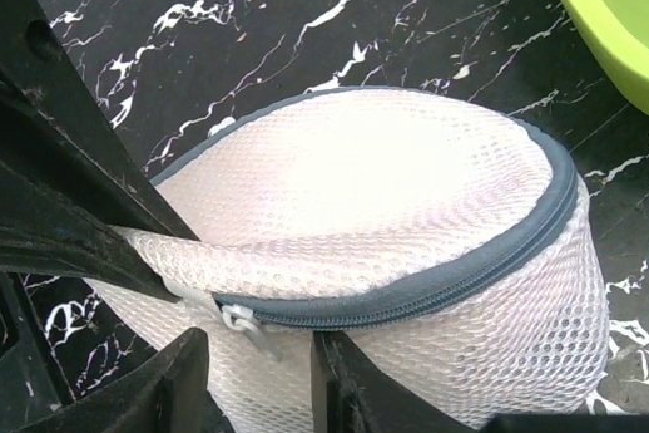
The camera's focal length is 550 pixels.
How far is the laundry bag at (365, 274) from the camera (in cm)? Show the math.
Real span: about 13.8 cm
Edge pixels: (150, 342), (587, 205)
Apparent span = sqrt((587 - 150)^2 + (342 - 205)^2) = 458 px
Depth = focal length * real span / apparent span = 550 * 13.8 / 458 = 16.6 cm
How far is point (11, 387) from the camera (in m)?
0.376
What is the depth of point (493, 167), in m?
0.171
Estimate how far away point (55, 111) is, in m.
0.125
